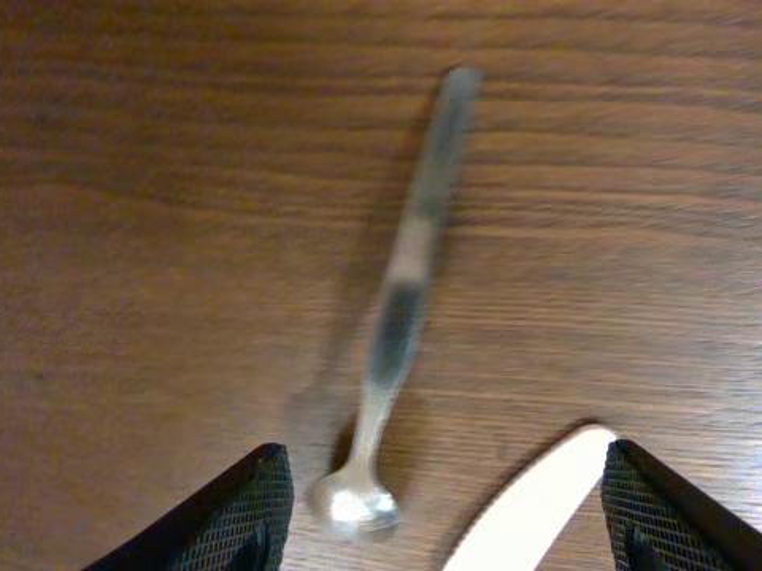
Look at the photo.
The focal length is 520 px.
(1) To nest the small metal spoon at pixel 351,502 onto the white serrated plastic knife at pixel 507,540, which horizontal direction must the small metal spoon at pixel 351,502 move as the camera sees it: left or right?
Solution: Right.
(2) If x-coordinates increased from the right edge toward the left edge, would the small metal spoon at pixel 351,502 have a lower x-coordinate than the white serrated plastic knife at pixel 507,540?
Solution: No.
